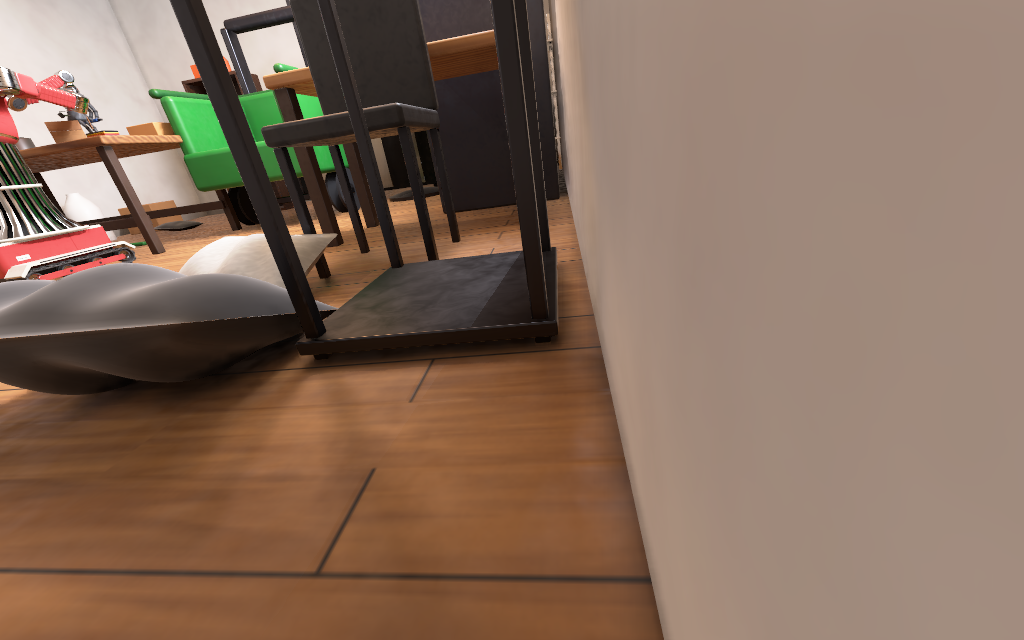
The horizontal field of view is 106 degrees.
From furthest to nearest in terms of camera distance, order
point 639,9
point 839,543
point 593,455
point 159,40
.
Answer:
point 159,40
point 593,455
point 639,9
point 839,543

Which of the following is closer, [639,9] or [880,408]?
[880,408]

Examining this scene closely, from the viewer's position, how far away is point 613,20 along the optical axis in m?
0.270

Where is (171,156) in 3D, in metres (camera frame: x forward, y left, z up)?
(5.086, 4.439, 2.131)

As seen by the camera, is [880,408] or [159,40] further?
[159,40]

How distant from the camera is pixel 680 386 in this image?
0.581ft

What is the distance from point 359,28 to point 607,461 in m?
1.586

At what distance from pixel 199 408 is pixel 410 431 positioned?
0.420 m

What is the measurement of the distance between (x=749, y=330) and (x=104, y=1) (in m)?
7.394

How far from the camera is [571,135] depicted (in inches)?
44.88

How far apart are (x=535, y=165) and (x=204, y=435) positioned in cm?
86.9

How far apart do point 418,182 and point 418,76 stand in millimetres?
482

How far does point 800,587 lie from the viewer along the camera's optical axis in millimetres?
89

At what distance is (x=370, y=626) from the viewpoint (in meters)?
0.315

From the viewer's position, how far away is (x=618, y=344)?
1.332 ft

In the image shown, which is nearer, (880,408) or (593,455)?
(880,408)

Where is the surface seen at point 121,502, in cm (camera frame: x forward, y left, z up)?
(48.6, 48.7, -22.7)

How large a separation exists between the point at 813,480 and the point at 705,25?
12.5cm

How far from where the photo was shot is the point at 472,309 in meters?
0.769

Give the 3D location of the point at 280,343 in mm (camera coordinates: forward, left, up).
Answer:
(880, 522, -53)

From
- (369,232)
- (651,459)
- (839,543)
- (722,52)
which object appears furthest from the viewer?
(369,232)

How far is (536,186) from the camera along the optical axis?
3.312 feet

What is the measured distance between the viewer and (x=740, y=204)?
0.335 ft
